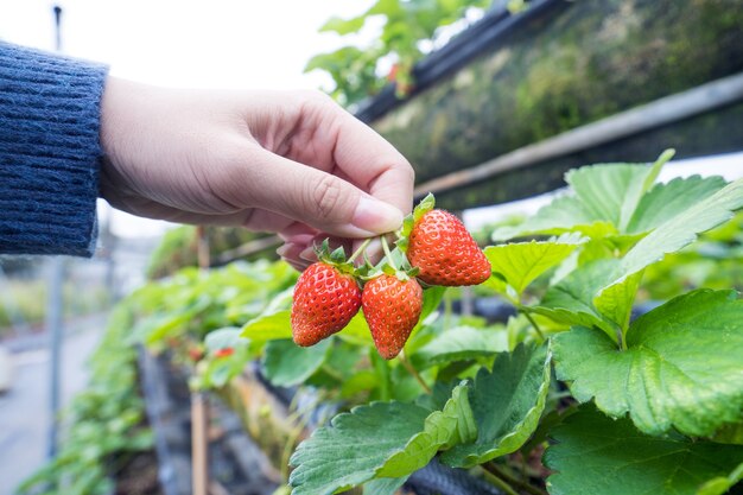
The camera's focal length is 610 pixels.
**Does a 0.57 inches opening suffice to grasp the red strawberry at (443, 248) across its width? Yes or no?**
No

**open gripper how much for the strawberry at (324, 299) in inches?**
1.0 inches

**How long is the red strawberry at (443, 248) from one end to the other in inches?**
1.4 inches

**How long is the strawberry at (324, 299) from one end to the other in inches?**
1.5 inches

